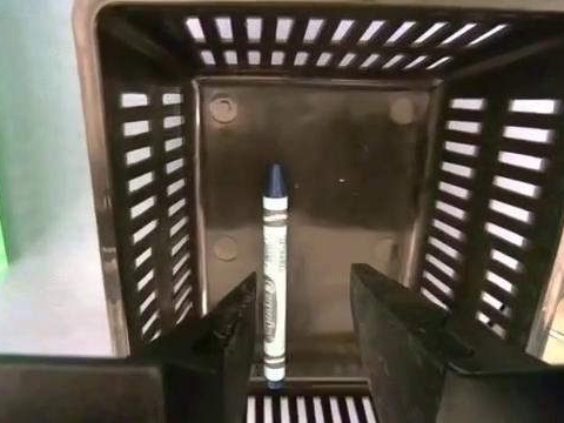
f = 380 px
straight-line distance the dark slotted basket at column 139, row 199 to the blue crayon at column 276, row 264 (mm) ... 60
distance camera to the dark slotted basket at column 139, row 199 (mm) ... 99
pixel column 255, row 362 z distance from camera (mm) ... 162
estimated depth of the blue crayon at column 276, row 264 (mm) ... 142
